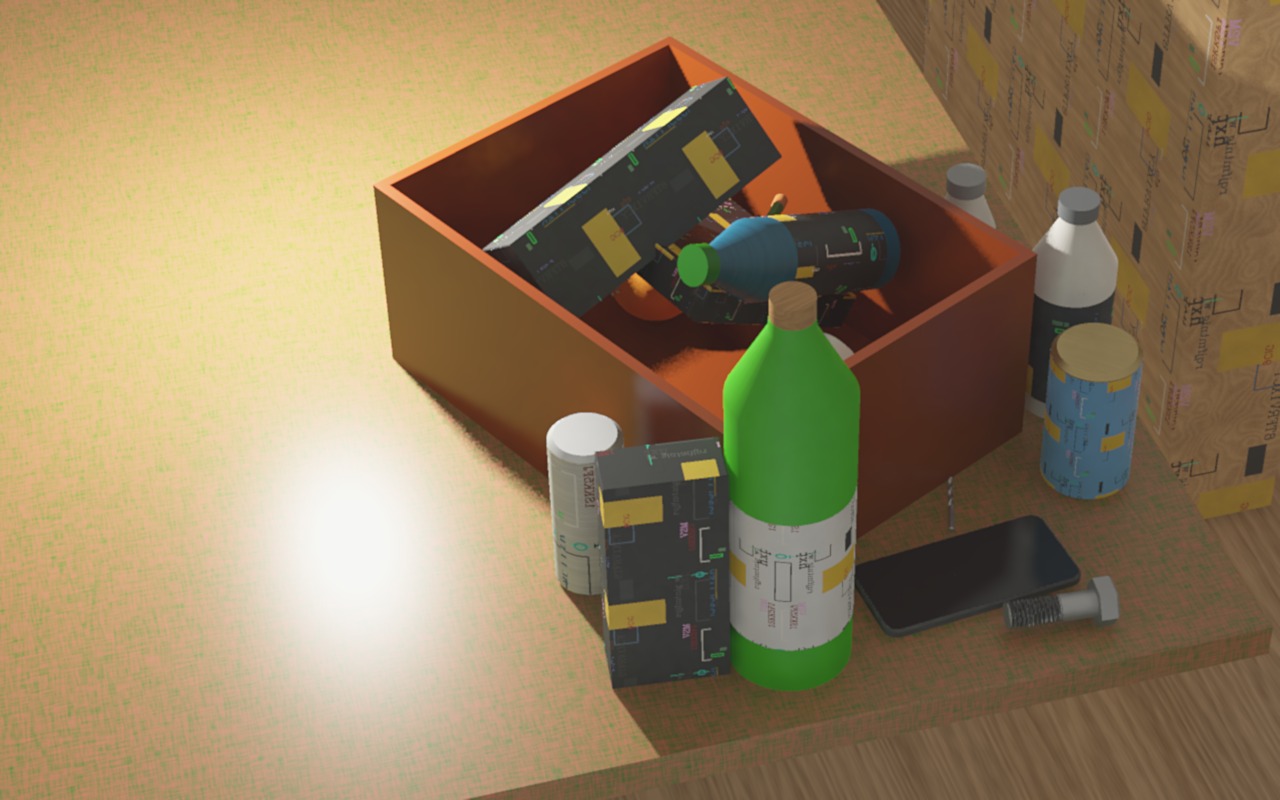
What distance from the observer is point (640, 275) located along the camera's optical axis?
2.002 meters

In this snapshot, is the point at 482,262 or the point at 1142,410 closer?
the point at 482,262

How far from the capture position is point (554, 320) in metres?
1.913

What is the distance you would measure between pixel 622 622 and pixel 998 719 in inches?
51.77

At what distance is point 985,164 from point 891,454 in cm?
177.2

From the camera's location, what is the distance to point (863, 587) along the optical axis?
75.59 inches

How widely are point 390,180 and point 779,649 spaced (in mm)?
486

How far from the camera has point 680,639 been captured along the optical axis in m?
1.840

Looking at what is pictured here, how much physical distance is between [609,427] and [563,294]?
0.142m

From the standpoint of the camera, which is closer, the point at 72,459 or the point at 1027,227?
the point at 72,459

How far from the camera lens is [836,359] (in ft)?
5.633

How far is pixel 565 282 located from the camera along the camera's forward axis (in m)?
1.967

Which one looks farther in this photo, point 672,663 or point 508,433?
point 508,433

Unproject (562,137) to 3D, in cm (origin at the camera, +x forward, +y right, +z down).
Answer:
(214.0, -6.2, -20.8)

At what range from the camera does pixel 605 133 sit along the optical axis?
2172 millimetres

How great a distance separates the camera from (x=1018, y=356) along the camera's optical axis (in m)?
1.998

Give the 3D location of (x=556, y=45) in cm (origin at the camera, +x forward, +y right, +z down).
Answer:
(248.7, -7.7, -32.7)

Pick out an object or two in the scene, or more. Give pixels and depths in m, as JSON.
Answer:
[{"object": "bottle", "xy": [796, 254], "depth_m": 1.944}]
